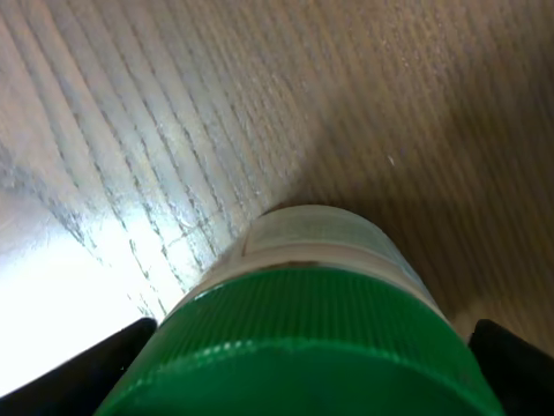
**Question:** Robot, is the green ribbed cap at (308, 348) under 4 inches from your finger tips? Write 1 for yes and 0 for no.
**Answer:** 1

